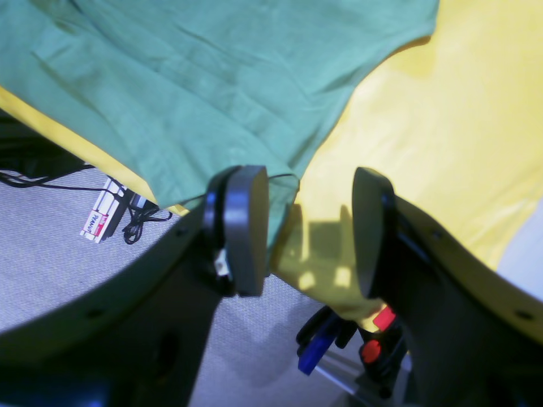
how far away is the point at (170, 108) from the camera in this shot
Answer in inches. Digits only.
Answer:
9.9
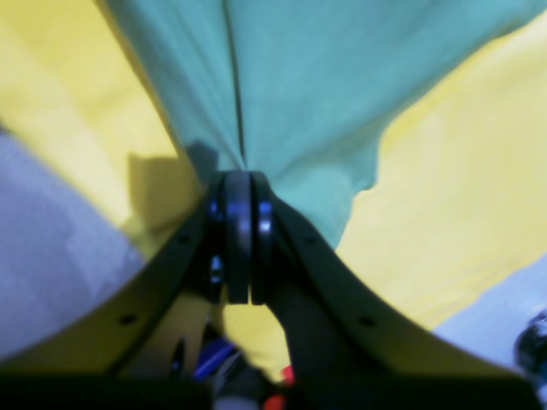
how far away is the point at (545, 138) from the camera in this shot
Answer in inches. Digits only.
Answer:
9.8
